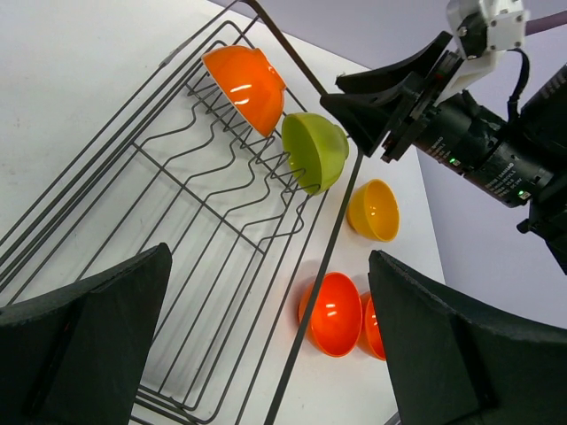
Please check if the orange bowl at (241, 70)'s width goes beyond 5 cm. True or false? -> true
